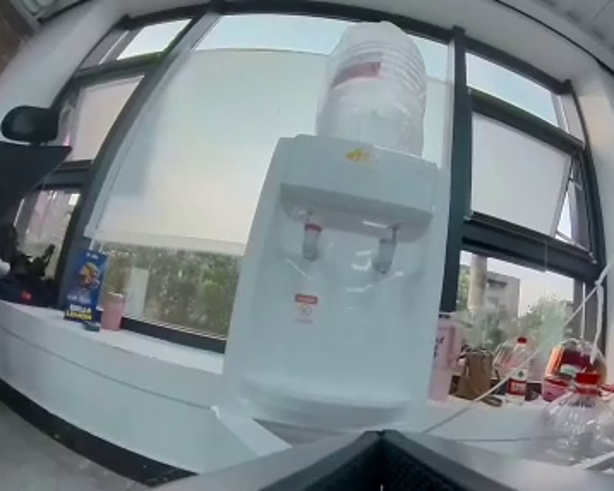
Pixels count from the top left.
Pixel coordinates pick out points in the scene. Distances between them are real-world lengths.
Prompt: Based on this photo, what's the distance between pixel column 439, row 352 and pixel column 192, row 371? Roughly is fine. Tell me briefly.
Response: Roughly 66 centimeters.

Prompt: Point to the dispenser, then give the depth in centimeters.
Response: column 343, row 285, 39 centimeters

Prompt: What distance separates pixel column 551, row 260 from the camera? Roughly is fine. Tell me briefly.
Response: Roughly 87 centimeters from the viewpoint.

